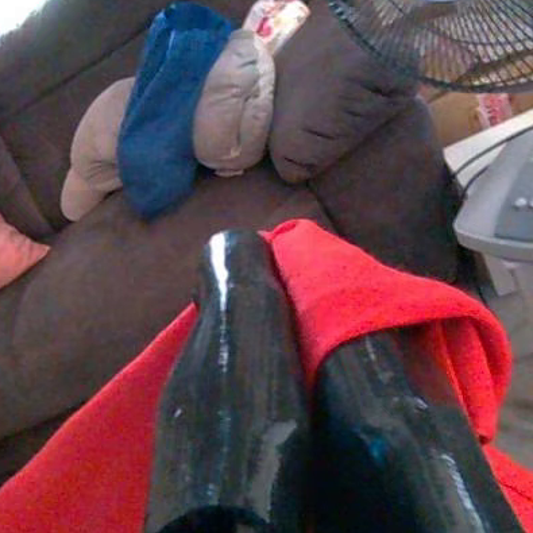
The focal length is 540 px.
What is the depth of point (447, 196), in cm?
94.8
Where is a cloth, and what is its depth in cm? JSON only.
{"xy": [186, 37], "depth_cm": 96.7}
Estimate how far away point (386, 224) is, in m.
0.975
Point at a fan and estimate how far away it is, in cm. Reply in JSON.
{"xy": [475, 16], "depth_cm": 51.2}
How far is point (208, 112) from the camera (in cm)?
99.2
